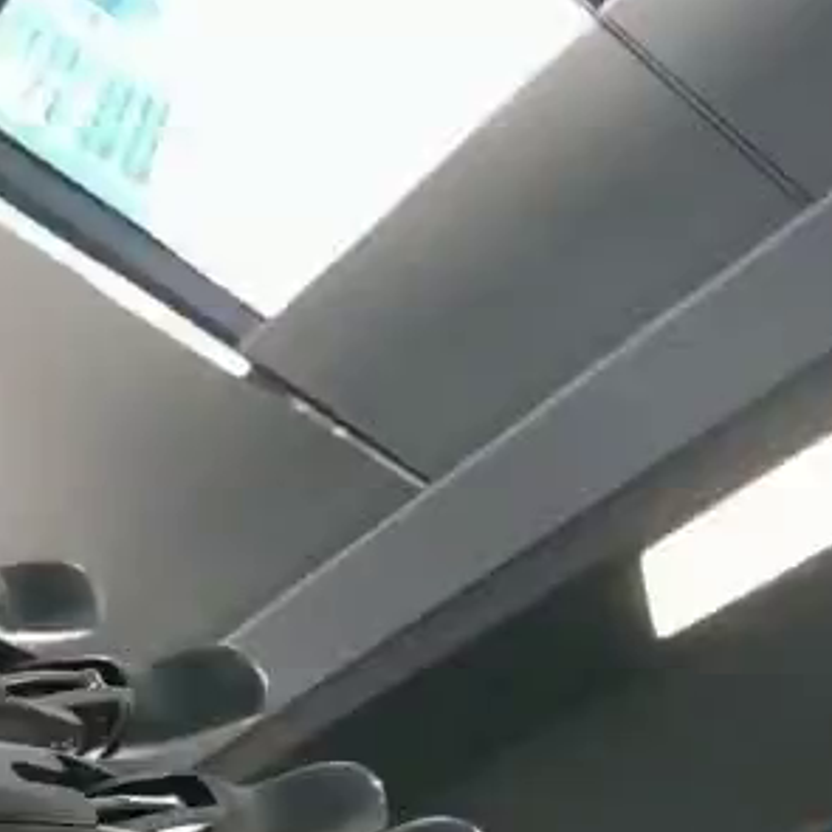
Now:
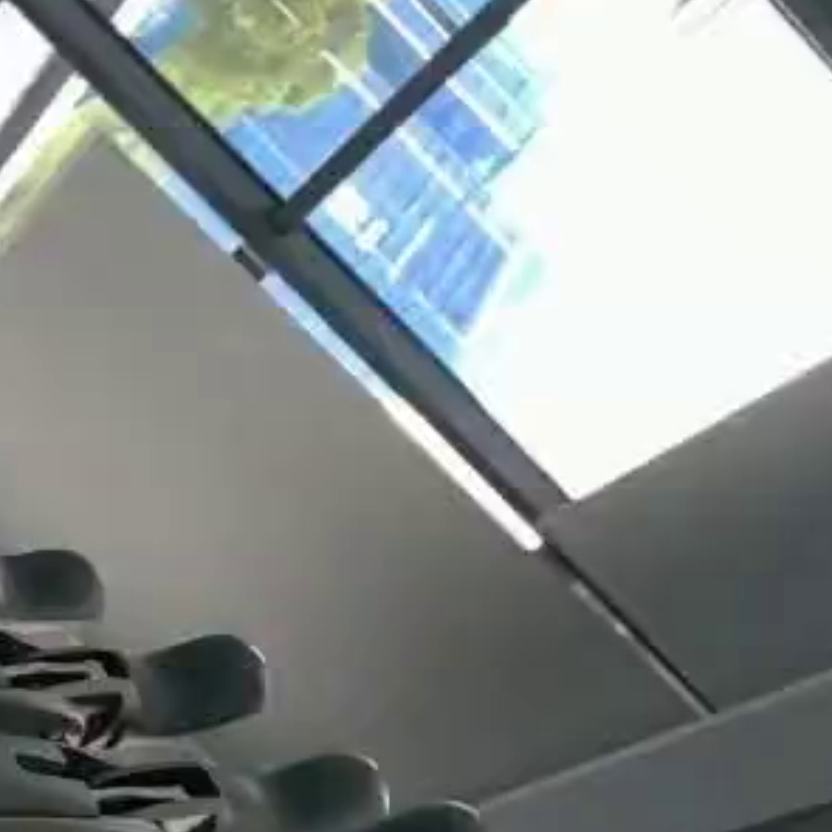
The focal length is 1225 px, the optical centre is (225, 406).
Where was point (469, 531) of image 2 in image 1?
[178, 370]
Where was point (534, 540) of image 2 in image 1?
[242, 365]
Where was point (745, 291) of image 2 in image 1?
[383, 87]
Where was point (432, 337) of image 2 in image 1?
[110, 192]
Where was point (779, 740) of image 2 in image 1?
[491, 493]
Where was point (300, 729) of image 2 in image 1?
hidden
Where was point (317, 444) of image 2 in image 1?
[12, 317]
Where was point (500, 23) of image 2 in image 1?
out of view
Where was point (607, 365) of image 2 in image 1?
[273, 182]
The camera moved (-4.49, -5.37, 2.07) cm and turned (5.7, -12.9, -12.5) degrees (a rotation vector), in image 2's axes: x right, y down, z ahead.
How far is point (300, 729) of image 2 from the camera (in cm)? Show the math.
Match in image 1: hidden, so can't triangulate
Estimated depth ≈ 372.2 cm
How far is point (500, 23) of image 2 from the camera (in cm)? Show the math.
Match in image 1: out of view, so can't triangulate
Estimated depth ≈ 299.6 cm
